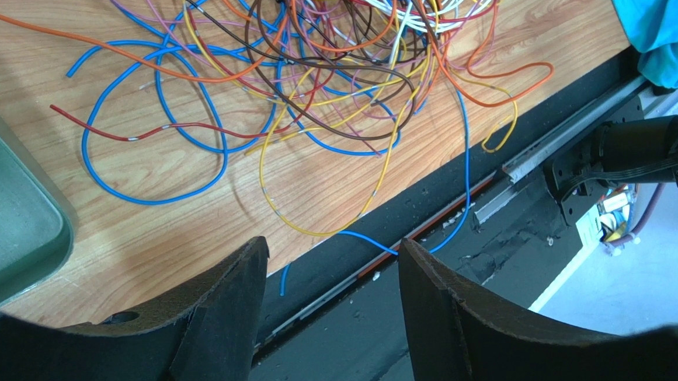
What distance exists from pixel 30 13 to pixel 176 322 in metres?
0.171

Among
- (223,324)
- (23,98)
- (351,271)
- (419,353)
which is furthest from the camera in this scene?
(351,271)

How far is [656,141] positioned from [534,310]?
18.6 centimetres

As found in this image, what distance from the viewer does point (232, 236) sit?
0.206 meters

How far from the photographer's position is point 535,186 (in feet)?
1.147

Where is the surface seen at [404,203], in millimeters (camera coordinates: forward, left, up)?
(273, -47, -9)

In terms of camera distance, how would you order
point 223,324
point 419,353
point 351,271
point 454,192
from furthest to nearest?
point 454,192 → point 351,271 → point 419,353 → point 223,324

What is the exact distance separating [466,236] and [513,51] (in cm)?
17.2

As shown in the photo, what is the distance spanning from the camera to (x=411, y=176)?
0.273m

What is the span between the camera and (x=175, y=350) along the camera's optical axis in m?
0.063

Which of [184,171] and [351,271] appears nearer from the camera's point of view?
[184,171]

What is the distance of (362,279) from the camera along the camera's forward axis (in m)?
0.252

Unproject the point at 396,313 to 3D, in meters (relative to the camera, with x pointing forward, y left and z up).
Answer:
(0.262, -0.040, -0.086)

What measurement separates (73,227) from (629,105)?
532mm

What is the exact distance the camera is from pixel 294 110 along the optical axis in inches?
8.90

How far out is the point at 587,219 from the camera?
38.9cm

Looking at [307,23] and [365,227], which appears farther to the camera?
[365,227]

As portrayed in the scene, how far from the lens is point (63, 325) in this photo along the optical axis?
165 mm

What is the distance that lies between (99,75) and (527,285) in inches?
13.65

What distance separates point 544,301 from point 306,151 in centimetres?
27.1

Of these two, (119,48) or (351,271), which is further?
(351,271)

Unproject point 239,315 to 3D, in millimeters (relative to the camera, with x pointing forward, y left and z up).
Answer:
(104, 28, -35)

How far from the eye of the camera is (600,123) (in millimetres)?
397
